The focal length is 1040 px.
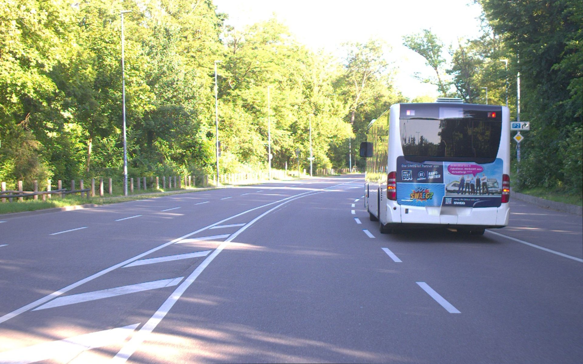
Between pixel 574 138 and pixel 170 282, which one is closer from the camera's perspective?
pixel 170 282

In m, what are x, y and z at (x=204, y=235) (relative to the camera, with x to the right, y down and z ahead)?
(-1.95, 1.31, 24.00)

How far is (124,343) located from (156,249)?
10692mm

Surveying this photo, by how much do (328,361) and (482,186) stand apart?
12.7 m

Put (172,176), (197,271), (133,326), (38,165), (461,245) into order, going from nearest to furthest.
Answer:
(133,326), (197,271), (461,245), (38,165), (172,176)

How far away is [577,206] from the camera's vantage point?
3905cm

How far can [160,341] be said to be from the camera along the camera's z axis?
9.45 metres

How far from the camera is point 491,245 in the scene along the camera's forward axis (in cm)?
2182

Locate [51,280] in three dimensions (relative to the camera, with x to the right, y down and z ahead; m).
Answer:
(-3.30, 1.41, 14.43)

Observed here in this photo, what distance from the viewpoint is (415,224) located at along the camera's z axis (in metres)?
20.6

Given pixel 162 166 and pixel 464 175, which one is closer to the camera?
pixel 464 175

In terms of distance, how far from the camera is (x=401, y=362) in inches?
333

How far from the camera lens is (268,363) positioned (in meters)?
8.39

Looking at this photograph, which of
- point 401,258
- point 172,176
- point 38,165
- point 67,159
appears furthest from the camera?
point 172,176

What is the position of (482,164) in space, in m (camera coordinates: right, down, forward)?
(3.83, -0.27, 20.64)

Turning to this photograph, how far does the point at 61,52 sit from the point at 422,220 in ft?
74.7

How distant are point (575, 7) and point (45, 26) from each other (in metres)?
23.2

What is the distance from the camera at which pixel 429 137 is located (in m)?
20.6

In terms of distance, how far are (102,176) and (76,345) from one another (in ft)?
162

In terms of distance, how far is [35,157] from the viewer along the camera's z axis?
45092 millimetres

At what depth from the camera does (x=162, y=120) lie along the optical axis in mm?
71686

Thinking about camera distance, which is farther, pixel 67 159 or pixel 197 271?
pixel 67 159

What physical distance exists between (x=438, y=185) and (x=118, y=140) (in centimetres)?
5053
